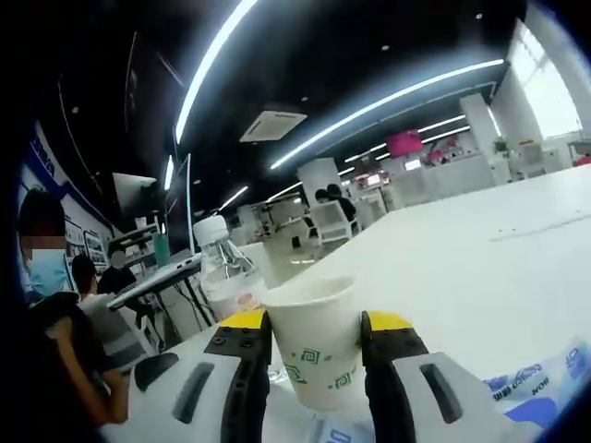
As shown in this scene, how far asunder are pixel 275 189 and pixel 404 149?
3.42 meters

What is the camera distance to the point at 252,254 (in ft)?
5.86

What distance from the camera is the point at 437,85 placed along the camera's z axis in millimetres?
2919

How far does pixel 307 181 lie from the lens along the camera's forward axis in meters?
5.06

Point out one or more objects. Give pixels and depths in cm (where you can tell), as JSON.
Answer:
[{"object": "bottle", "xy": [222, 268], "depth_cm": 14.4}, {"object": "cup", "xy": [315, 346], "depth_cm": 8.3}, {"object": "person", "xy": [65, 315]}]

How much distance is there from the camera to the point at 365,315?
9.5cm

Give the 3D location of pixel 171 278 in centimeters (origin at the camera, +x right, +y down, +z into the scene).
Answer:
(-29.9, 11.1, 32.0)

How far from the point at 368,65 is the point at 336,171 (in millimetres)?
3035

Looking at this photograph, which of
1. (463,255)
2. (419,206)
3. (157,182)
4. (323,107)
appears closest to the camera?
(463,255)

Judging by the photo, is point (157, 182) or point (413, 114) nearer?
point (157, 182)

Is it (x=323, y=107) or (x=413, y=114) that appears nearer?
(x=323, y=107)

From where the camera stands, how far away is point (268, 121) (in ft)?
9.62

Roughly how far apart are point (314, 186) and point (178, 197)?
15.586 feet

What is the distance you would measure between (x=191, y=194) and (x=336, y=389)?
0.45m

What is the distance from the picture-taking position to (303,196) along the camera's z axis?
16.769 ft

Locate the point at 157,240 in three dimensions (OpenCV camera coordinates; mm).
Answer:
(-1008, 98, 963)

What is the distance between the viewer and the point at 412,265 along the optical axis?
0.33 meters

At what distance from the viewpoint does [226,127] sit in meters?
2.77
